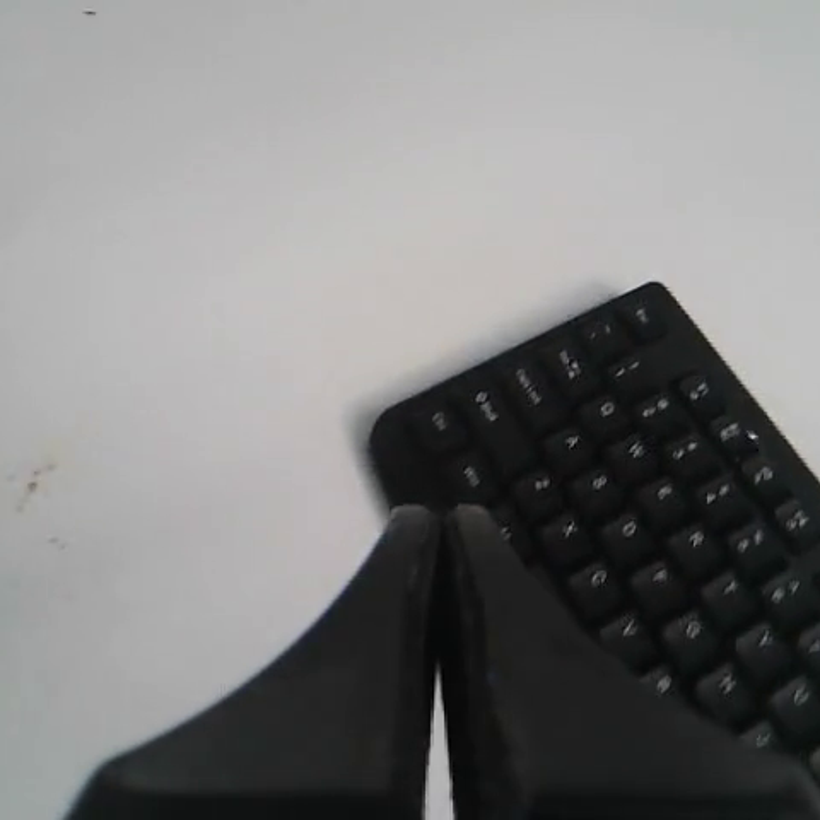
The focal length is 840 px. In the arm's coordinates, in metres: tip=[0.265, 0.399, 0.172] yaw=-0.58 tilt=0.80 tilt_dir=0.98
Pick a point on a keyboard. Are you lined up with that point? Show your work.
Keyboard: at (632, 474)
Going straight down, the gripper lands at: (413, 712)
Offset right in the image ≈ 0.079 m
Offset up in the image ≈ 0.080 m
Image right, in the arm's axes = (cos(yaw), sin(yaw)) = (cos(-0.58), sin(-0.58)) = (0.836, -0.548)
Image up, in the arm's axes = (-sin(yaw), cos(yaw)) = (0.548, 0.836)
Move = offset right × image right + offset up × image up = 0.079 × (0.836, -0.548) + 0.080 × (0.548, 0.836) = (0.110, 0.024) m
Target = tip + move = (0.265, 0.399) + (0.110, 0.024) = (0.375, 0.423) m
Distance to move = √(0.110² + 0.024²) = 0.113 m
Lined up (within 0.02 m)? 0.113 ≥ 0.02, so no
